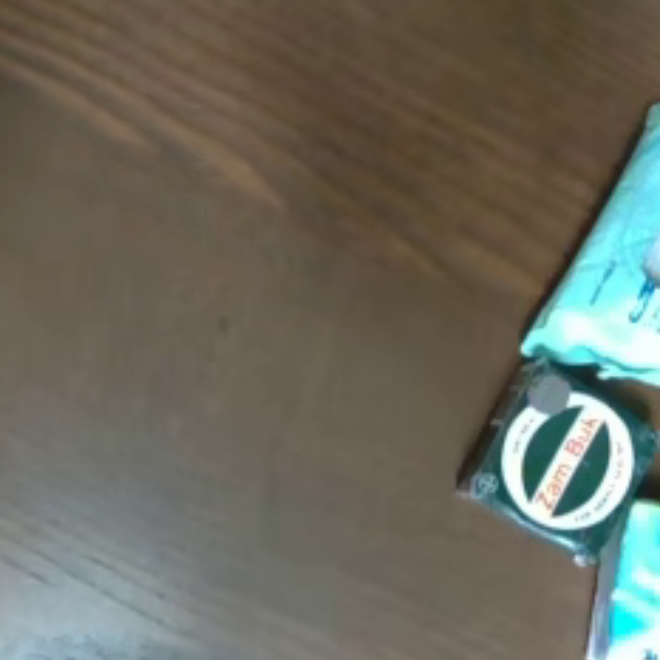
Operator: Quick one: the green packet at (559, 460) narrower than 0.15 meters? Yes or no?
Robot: Yes.
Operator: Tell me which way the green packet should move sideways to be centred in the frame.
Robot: Left.
